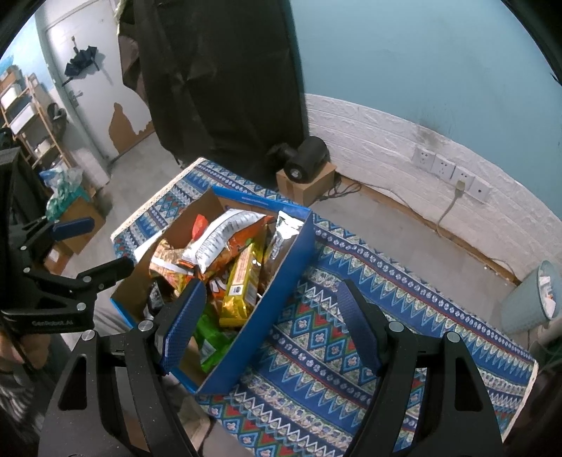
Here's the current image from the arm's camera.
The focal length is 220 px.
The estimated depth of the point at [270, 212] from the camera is 15.2 inches.
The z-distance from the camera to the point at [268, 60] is 23.5 inches.
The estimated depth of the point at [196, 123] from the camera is 24.0 inches.
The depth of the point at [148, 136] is 80.8 inches.
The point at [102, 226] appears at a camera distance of 47.8 inches.
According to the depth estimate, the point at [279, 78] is 26.6 inches from the camera.
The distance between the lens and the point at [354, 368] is 10.7 inches.
